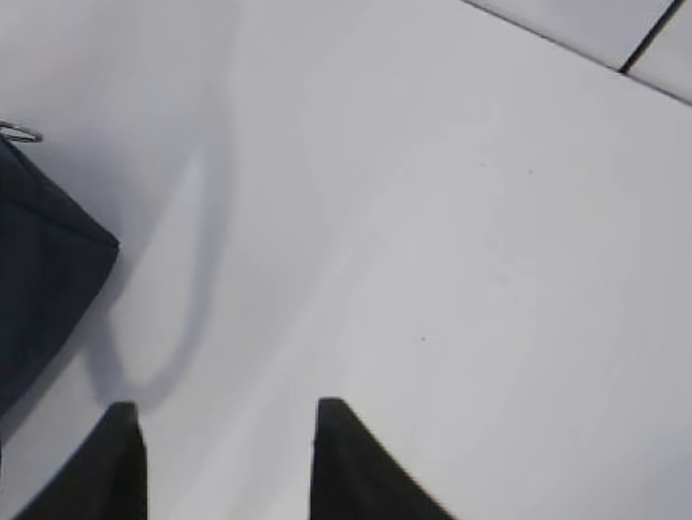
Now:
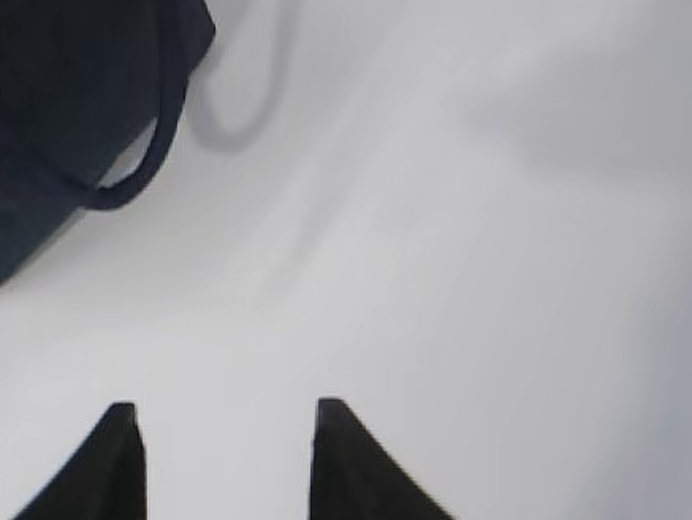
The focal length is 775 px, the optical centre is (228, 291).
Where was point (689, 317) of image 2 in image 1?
out of view
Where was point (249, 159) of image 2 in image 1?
[161, 421]
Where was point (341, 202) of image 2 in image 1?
[276, 483]
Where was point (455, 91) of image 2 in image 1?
[430, 325]
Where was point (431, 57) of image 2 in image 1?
[399, 277]
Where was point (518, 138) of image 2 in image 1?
[516, 395]
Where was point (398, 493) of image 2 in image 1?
on the gripper
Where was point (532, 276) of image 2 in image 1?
out of view
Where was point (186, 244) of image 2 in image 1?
out of view
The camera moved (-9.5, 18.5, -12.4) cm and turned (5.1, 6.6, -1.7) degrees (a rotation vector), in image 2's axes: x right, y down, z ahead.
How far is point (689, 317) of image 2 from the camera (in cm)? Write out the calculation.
In image 1: out of view, so can't triangulate
Depth by eye ~ 47.2 cm
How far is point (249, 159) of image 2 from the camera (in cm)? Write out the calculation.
In image 1: (161, 421)
Lens distortion: small
Corrected for the turn = (161, 421) rotated by (-5.1, -6.6, 1.7) degrees = (62, 493)
Shift in y = 493 - 159 = 334 px
Pixels from centre = 493 - 291 = 202 px
Depth = (focal length * move down - pixels from centre * move ahead) / shift = (775 * 18.5 - 202 * (-12.4)) / 334 = (14337.5 - (-2504.8)) / 334 = 16842.3 / 334 = 50.4 cm
